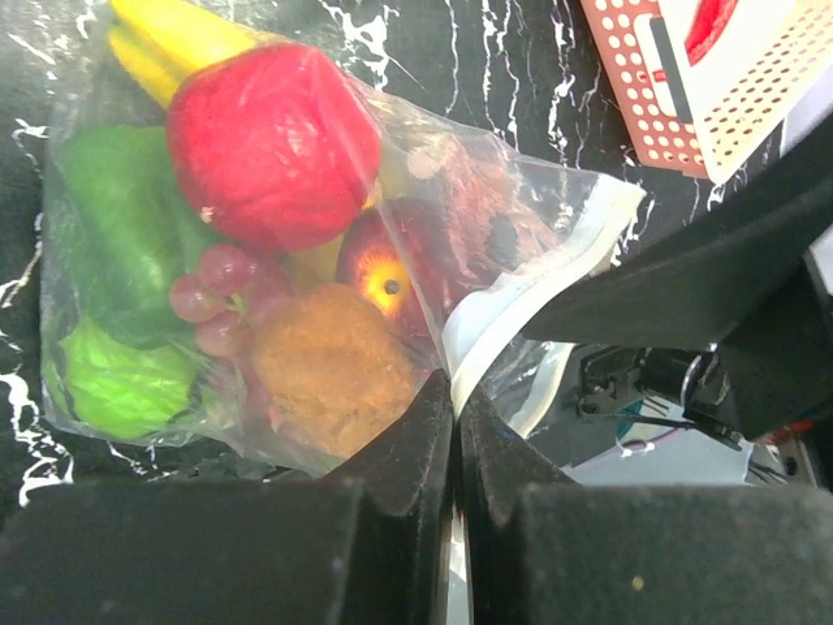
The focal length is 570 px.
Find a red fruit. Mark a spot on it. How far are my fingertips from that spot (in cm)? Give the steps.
Where the fingertips would meet: pixel (454, 385), depth ≈ 14.9 cm
Red fruit: pixel (272, 133), depth ≈ 18.0 cm
Forward = object depth - fingertip depth = 18.0 - 14.9 = 3.1 cm
Right of the fingertips ≈ -5.9 cm
Down from the fingertips ≈ -7.7 cm
Distance = √(forward² + right² + down²) = √(3.1² + (-5.9)² + (-7.7)²) = 10.2 cm
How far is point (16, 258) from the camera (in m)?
0.27
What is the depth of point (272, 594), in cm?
3.0
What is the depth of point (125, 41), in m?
0.24
